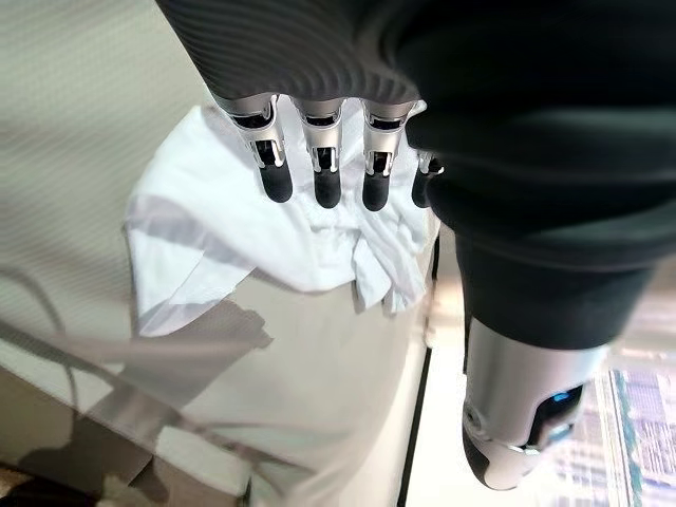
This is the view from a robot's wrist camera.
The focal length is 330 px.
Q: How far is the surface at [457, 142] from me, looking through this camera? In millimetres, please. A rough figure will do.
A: 52 mm
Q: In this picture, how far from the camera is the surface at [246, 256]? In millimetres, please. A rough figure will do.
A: 242 mm
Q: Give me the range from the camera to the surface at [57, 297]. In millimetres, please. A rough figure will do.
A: 225 mm
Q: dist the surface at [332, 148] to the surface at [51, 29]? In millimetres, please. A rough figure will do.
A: 154 mm
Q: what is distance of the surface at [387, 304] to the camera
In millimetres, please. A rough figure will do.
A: 450 mm
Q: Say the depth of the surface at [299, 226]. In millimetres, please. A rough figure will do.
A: 263 mm
